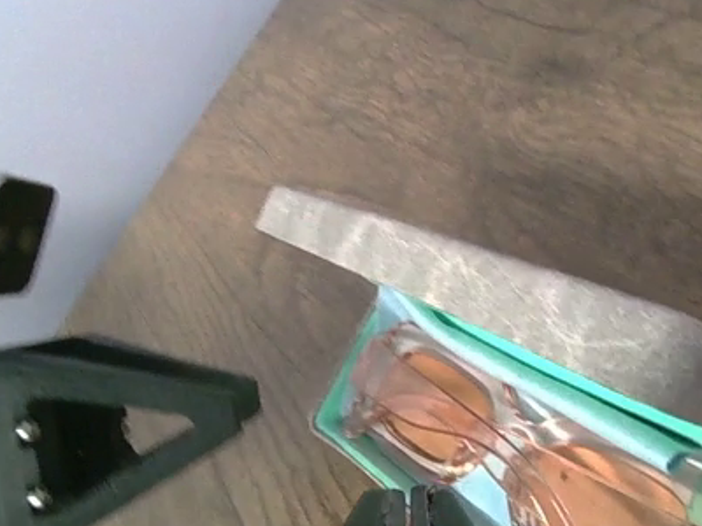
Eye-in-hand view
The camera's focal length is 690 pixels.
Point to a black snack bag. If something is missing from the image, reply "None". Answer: None
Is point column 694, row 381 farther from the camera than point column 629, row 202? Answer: no
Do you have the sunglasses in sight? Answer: yes
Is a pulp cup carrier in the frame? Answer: no
